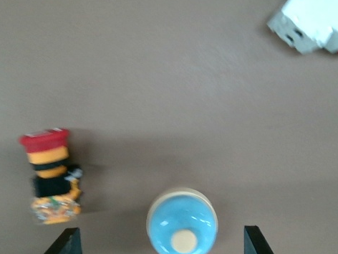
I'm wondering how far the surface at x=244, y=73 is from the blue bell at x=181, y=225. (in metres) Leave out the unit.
0.144

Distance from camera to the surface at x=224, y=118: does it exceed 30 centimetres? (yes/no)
No.

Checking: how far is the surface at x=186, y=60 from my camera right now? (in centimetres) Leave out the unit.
25.1

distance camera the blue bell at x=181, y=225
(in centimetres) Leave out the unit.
22.4

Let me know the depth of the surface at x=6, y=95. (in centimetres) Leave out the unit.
25.3

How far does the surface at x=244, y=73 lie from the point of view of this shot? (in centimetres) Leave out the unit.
25.1

